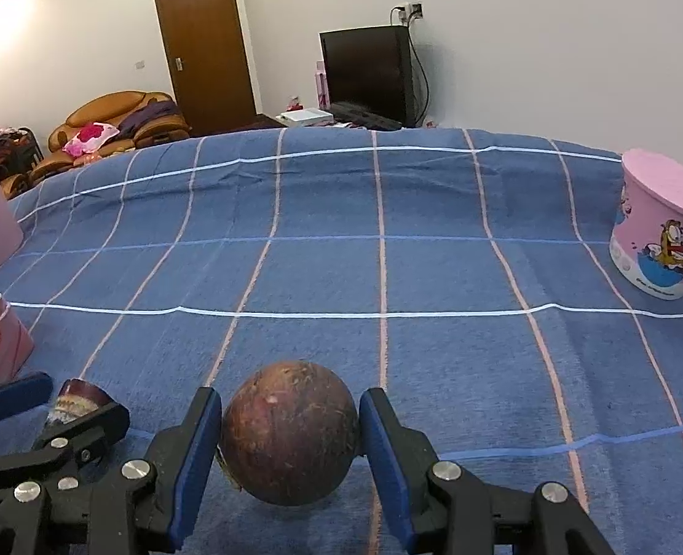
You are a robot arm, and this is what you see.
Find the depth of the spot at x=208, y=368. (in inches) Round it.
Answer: Roughly 8 inches from the viewpoint.
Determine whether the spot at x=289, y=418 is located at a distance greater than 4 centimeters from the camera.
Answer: yes
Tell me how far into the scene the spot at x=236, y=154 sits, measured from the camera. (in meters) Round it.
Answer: That's 0.34 meters.
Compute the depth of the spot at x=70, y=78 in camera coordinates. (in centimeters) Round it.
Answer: It's roughly 285 centimeters from the lens.
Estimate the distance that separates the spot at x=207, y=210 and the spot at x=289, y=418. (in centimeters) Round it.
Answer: About 27 centimeters.
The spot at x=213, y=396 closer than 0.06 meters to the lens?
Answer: no
